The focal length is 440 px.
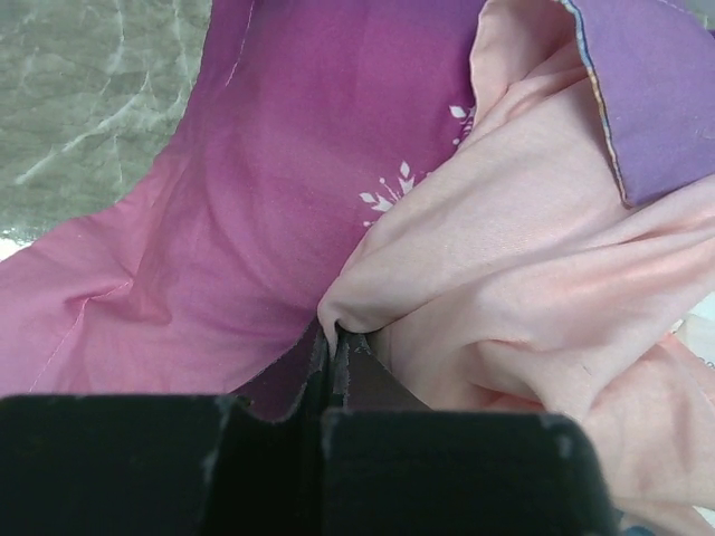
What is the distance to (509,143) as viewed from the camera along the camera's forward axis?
0.13m

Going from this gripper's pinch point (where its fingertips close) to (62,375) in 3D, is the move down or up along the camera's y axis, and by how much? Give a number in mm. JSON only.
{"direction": "down", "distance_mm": 31}

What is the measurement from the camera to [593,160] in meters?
0.13

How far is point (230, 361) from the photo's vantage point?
0.580 ft

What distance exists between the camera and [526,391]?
0.367ft

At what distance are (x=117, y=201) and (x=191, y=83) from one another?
0.09 m

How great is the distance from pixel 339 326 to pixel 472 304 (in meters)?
0.04

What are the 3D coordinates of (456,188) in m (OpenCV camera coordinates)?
(0.031, -0.025, 0.133)

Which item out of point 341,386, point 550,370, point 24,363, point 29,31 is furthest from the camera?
point 29,31

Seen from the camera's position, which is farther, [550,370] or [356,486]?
[550,370]

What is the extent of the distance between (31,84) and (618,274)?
0.30 metres

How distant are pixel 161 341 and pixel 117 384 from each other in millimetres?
30

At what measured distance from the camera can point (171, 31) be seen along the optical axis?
10.63 inches

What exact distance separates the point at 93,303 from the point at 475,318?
184 millimetres

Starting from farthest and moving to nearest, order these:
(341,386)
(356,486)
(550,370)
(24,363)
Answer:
1. (24,363)
2. (550,370)
3. (341,386)
4. (356,486)

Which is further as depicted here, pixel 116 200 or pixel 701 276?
pixel 116 200

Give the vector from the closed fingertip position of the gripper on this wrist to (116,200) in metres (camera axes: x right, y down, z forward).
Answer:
(-0.132, -0.058, 0.101)

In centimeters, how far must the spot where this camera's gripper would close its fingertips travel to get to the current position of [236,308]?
4.9

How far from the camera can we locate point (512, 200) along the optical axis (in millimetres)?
128

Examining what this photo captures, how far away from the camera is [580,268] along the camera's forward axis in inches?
4.81

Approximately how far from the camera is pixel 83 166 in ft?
0.80

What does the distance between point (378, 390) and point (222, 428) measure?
0.05 m

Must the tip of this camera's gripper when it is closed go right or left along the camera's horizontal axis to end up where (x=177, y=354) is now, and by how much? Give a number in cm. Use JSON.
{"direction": "left", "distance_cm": 6.9}

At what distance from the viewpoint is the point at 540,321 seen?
0.12m

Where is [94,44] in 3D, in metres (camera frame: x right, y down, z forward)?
(-0.152, -0.132, 0.252)

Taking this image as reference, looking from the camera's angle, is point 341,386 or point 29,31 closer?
point 341,386

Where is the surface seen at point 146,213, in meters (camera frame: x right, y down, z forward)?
(-0.108, -0.030, 0.226)
